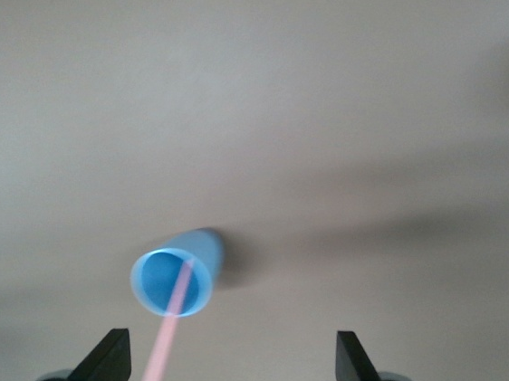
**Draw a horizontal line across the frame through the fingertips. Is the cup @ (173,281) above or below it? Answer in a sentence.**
The cup @ (173,281) appears above the fingertips in the frame.

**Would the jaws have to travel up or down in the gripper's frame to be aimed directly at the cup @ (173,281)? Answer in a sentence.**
Shift down.

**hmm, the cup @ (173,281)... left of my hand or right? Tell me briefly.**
Left!

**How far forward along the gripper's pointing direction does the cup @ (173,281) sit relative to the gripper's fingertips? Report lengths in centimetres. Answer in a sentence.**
It's 26.6 cm.

